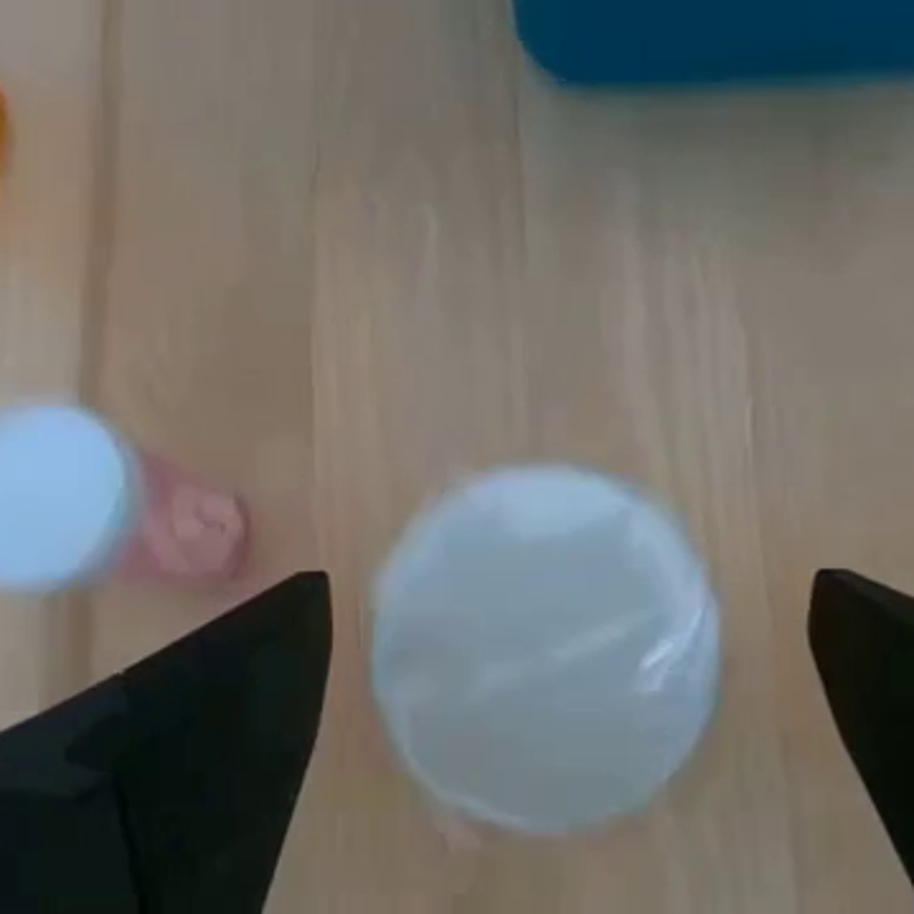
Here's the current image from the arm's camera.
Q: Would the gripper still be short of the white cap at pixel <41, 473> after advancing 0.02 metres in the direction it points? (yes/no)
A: No.
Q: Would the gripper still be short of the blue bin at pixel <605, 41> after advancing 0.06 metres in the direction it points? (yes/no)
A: Yes.
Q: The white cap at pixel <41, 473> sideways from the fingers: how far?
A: 0.072 metres to the left.
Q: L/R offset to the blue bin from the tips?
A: 0.013 metres to the right.
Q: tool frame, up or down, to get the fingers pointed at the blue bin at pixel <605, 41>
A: Up.
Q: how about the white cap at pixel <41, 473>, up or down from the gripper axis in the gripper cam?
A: Up.
